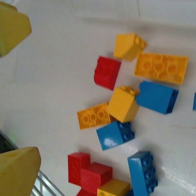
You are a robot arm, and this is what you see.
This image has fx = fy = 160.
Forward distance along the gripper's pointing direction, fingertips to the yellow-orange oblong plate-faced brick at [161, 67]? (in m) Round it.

0.13 m

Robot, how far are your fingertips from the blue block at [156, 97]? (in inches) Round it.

4 in

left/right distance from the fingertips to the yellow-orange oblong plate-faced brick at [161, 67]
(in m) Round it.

Right by 0.05 m

